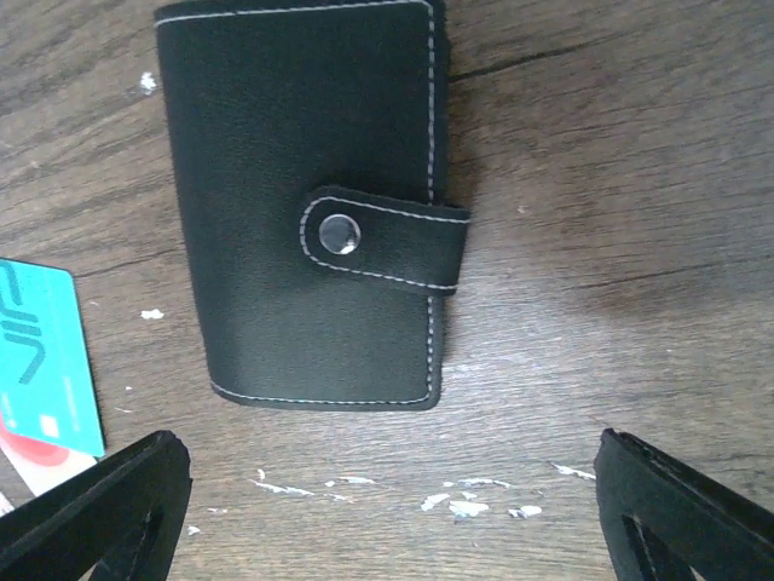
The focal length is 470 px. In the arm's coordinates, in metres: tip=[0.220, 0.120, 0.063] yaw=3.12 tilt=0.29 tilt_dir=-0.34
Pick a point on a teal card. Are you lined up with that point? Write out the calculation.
Teal card: pixel (46, 387)
Where the gripper would land: (430, 370)
Offset right in the picture ≈ -0.166 m
Offset up in the picture ≈ -0.041 m
Picture right, in the arm's axes = (cos(yaw), sin(yaw)) = (cos(3.12), sin(3.12)) = (-1.000, 0.022)
Picture up, in the arm's axes = (-sin(yaw), cos(yaw)) = (-0.022, -1.000)
Move = offset right * picture right + offset up * picture up = -0.166 * (-1.000, 0.022) + (-0.041) * (-0.022, -1.000) = (0.167, 0.037) m
Goal = tip + move = (0.220, 0.120) + (0.167, 0.037) = (0.387, 0.157) m
Distance to move = sqrt(0.167^2 + 0.037^2) = 0.171 m
Lined up (within 0.02 m)? 0.171 >= 0.02, so no
